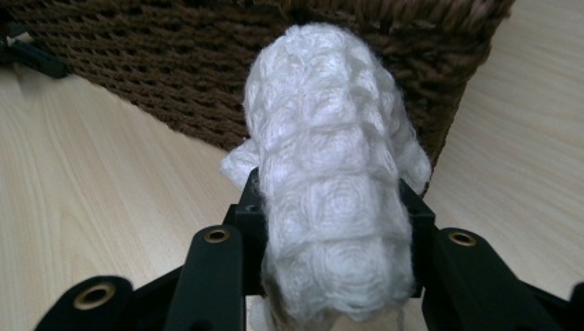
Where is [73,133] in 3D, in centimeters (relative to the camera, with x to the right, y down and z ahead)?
(-18.9, -2.8, 25.8)

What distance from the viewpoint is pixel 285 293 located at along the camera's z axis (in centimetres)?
6.4

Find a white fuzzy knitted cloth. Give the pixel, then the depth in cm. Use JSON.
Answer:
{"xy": [334, 186], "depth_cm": 6.2}

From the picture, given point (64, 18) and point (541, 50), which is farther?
point (541, 50)

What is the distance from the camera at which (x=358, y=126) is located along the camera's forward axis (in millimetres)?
66

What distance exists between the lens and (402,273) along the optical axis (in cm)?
6.3

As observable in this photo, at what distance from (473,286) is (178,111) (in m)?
0.199

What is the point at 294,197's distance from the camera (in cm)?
6.5

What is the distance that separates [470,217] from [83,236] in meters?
0.240

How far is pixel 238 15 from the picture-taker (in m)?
0.111

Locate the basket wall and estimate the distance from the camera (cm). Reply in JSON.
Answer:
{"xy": [171, 76], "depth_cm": 17.7}

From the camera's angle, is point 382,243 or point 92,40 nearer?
point 382,243

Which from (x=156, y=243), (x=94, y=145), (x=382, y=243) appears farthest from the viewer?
(x=94, y=145)

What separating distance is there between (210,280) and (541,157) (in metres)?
0.210

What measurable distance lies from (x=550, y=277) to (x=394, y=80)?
0.451 ft

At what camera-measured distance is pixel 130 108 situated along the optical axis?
0.868 ft

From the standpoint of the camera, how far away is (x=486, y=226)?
0.531ft

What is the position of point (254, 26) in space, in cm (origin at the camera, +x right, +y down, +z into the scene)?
(-1.4, -5.2, 11.2)

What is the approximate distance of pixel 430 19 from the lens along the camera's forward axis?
74mm
